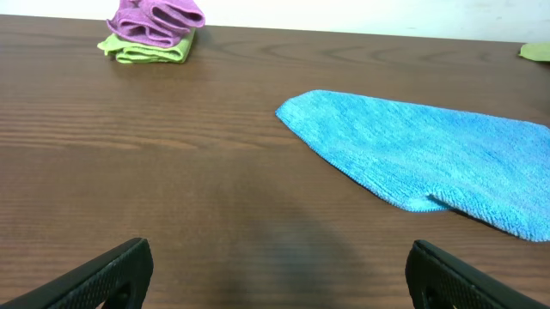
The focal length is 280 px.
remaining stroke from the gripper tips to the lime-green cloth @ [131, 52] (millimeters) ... 370
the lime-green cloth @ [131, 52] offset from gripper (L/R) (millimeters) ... left by 220
